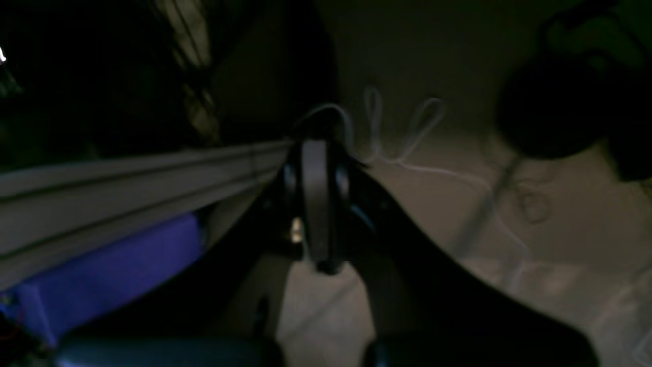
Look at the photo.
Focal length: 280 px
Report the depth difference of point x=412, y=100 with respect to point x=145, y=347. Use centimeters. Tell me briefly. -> The range offset of point x=412, y=100 beyond point x=145, y=347 is 24 centimetres.
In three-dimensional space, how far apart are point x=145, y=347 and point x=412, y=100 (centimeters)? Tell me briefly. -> Measured in 3D, the distance from point x=145, y=347 to point x=412, y=100 is 28 centimetres.
